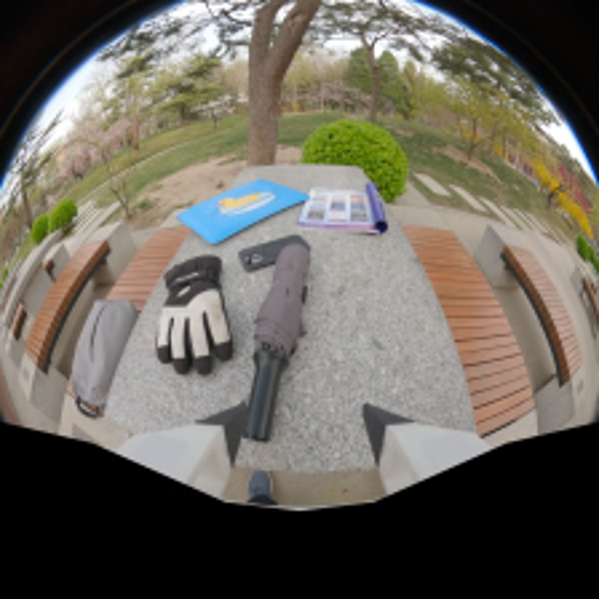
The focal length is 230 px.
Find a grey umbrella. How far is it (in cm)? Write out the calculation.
Location: (279, 324)
Edges: (254, 338), (294, 344)
Apparent size = √((294 − 254)² + (344 − 338)²) = 40 px
Actual size ≈ 5.3 cm
Depth = focal length × actual size ÷ apparent size = 230 × 5.3 ÷ 40 = 30.5 cm
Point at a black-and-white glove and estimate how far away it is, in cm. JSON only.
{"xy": [193, 324], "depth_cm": 32.1}
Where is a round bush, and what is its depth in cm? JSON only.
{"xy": [362, 145], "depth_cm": 154.9}
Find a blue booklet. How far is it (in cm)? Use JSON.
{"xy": [215, 220], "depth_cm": 57.0}
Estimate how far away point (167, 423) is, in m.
0.25
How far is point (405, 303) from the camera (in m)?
0.40
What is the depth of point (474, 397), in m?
0.56
